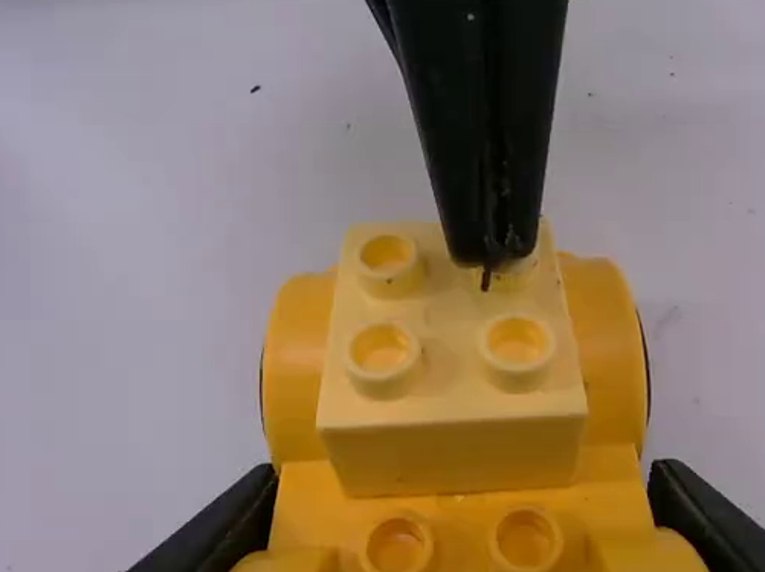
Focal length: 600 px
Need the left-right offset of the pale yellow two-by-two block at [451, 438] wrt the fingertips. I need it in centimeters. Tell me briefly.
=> 0.3 cm left or so.
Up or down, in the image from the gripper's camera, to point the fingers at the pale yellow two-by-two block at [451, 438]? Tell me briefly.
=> Up, in its own frame.
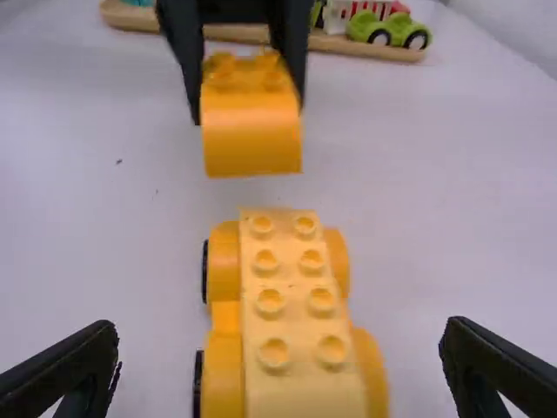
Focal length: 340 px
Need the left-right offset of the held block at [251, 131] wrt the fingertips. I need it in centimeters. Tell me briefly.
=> 1.0 cm left or so.
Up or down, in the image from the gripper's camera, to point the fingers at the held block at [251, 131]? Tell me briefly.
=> Up, in its own frame.
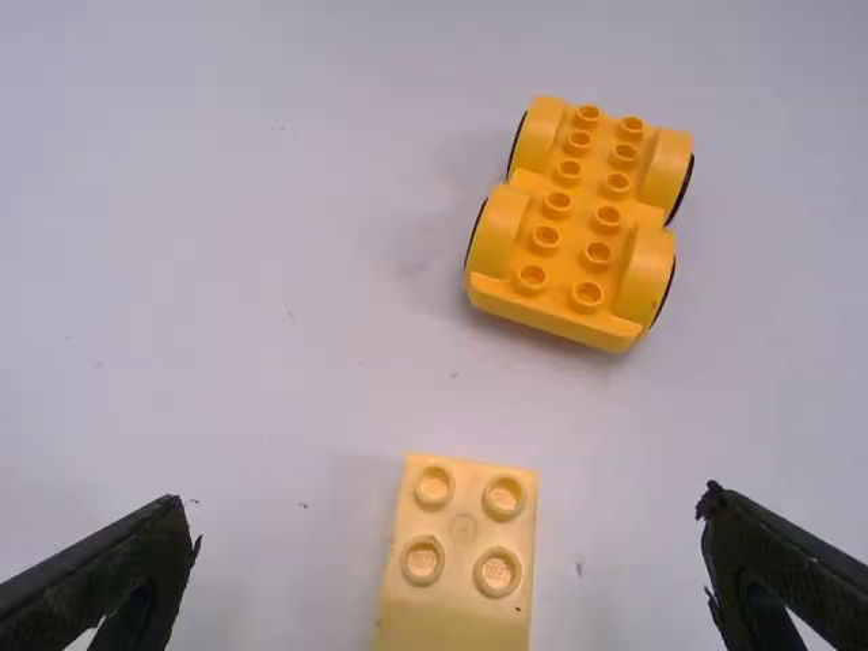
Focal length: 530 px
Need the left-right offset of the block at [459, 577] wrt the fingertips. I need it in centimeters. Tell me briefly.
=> 0.2 cm right or so.
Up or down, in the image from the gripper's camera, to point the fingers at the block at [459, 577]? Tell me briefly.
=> Down, in its own frame.
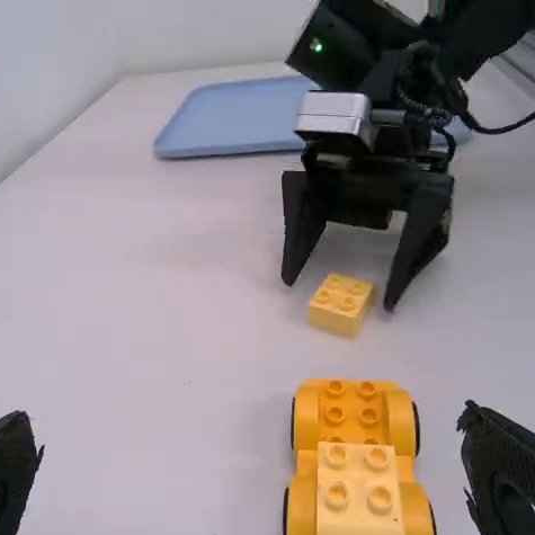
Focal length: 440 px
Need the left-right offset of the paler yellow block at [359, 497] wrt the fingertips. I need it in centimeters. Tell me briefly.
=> 4.3 cm right or so.
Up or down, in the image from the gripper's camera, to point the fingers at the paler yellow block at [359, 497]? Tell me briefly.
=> Down, in its own frame.
